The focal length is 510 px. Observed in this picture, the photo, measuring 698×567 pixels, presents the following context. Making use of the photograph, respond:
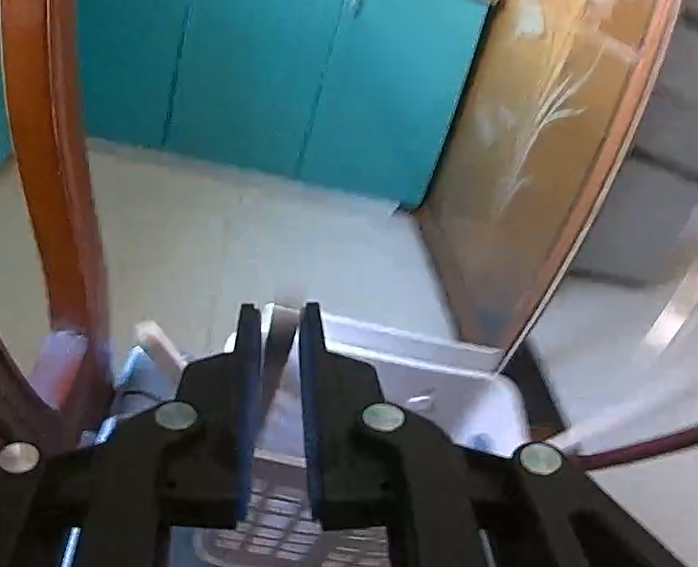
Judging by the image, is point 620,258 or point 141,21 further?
point 620,258

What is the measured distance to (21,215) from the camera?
106.9cm

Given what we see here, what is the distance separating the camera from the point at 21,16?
0.157 meters

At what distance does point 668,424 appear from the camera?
1258mm

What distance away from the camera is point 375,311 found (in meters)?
1.277

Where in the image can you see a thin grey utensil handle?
(277,365)

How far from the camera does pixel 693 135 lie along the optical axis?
4.740ft

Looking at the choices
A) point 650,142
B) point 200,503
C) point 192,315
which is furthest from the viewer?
point 650,142

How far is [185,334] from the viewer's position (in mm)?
1010

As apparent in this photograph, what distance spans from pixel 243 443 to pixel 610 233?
1.840 m

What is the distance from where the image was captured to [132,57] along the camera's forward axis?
125.0cm

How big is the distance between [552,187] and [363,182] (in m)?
0.740

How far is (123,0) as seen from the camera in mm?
1142

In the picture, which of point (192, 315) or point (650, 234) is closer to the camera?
point (192, 315)

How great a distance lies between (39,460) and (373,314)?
120.1 centimetres

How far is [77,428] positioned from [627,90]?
93.8 centimetres

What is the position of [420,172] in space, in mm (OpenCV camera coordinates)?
(238, -354, 1613)

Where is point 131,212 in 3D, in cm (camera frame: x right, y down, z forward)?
(-58.2, -18.1, 126.3)
